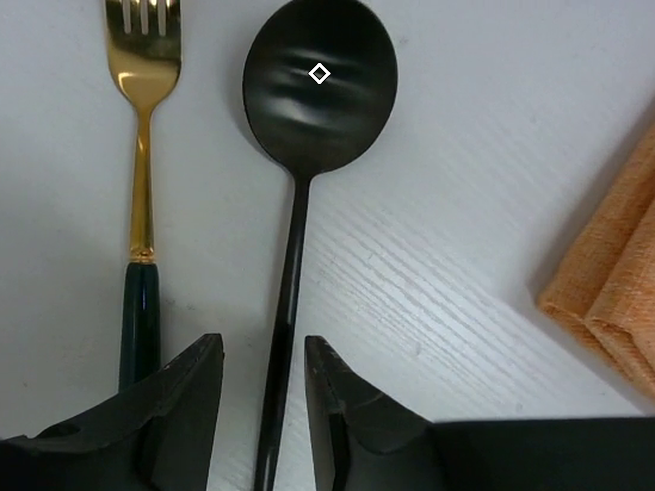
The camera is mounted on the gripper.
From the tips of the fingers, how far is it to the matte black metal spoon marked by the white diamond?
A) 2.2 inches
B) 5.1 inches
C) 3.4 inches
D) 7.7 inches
C
